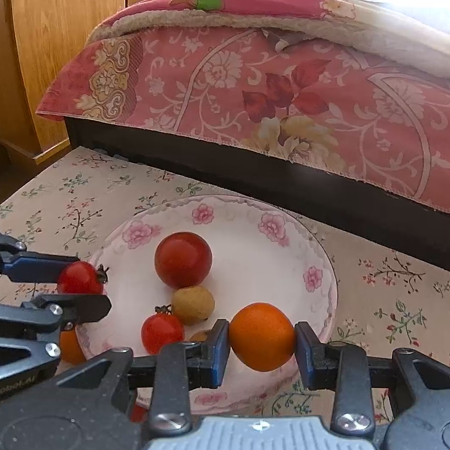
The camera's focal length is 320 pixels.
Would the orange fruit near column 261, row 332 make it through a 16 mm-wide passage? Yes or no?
No.

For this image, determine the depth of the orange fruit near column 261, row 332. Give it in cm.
12.9 cm, roughly.

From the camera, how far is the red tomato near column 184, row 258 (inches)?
I'd estimate 8.3 in.

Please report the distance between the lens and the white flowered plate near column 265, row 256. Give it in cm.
The depth is 25.2 cm.

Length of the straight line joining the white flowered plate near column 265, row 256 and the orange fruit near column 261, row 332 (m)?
I'd say 0.127 m.

